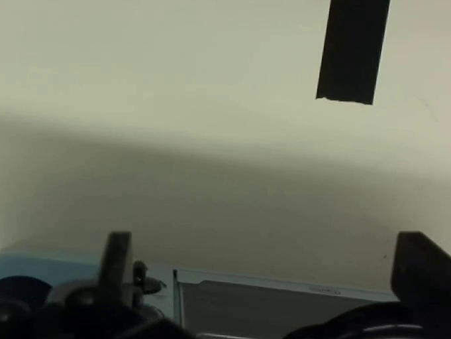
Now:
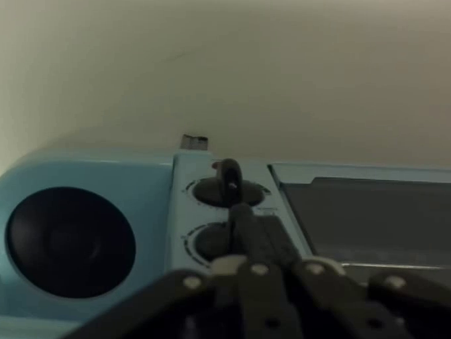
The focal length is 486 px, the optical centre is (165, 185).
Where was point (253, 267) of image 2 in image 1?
on the gripper
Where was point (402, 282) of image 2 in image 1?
on the gripper
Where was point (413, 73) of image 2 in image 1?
[279, 212]
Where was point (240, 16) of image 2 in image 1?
[158, 170]
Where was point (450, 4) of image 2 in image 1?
[298, 168]
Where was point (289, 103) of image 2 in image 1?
[194, 230]
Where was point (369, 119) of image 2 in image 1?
[252, 243]
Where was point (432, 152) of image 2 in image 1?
[300, 268]
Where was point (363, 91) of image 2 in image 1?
[246, 223]
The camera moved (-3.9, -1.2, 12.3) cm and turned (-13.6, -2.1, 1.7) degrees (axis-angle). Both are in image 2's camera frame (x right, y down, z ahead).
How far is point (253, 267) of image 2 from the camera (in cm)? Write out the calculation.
Same point in image 1: it moves with the camera, so can't triangulate
Depth ≈ 12.8 cm
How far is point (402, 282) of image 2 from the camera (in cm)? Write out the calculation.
Same point in image 1: it moves with the camera, so can't triangulate
Depth ≈ 11.9 cm
